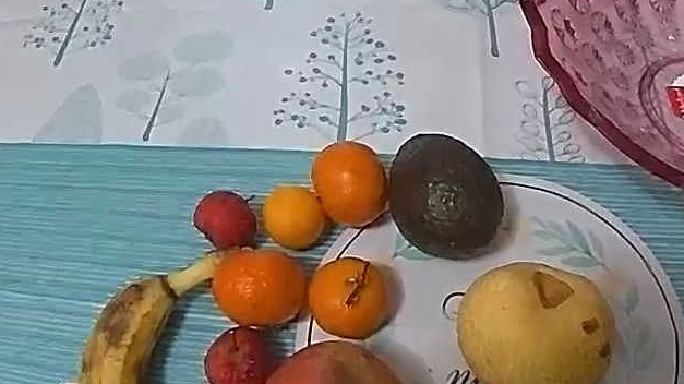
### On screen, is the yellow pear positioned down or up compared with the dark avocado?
Down.

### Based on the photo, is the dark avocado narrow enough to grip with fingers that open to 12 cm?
Yes.

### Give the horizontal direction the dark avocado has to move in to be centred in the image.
Left.

